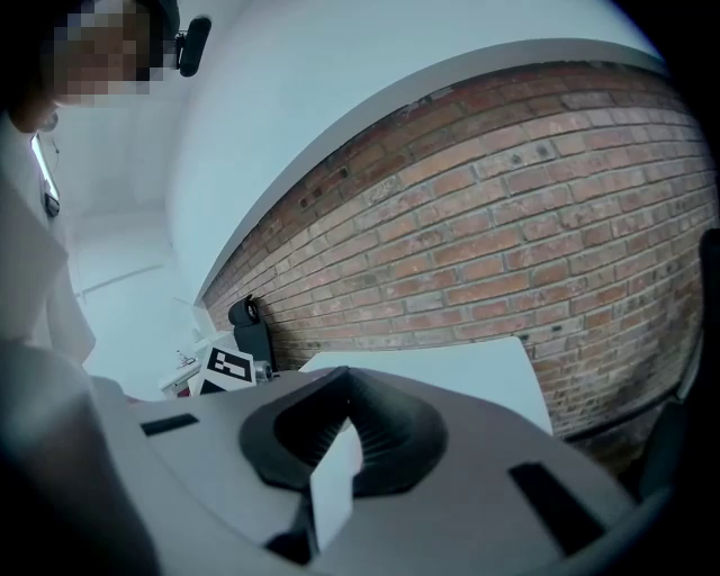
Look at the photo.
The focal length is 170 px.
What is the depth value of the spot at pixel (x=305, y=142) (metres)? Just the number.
0.342
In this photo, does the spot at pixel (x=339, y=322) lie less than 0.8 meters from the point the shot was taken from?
Yep.
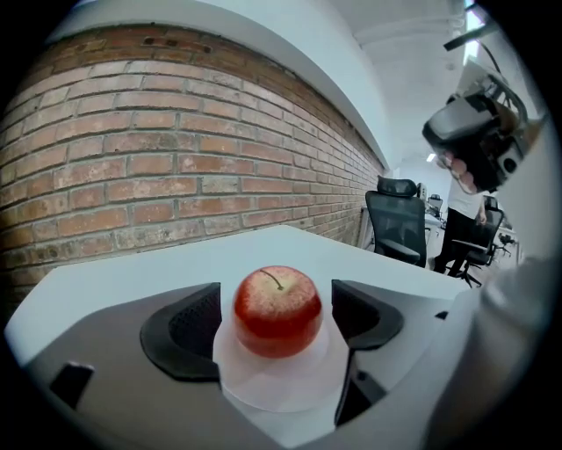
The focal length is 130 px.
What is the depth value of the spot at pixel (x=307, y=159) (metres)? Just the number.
0.577
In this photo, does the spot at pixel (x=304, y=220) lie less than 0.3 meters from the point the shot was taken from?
Nope.
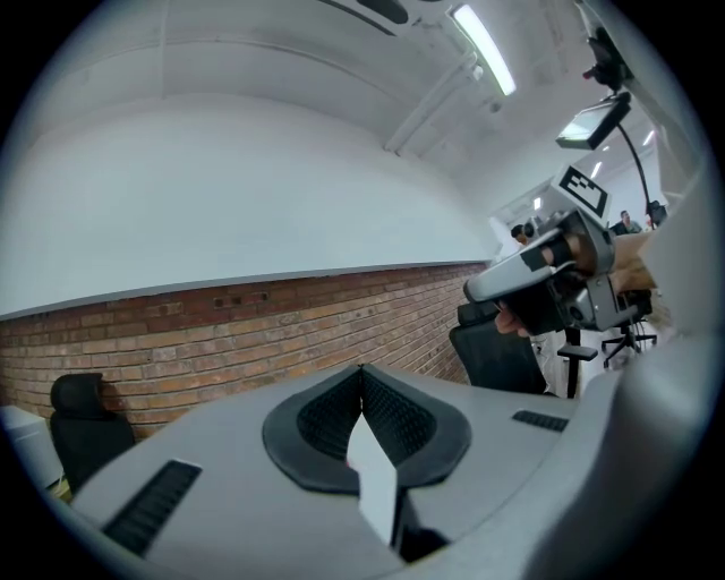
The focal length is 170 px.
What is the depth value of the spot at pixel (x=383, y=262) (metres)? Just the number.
0.933
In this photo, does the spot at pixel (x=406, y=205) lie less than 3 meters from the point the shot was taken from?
Yep.
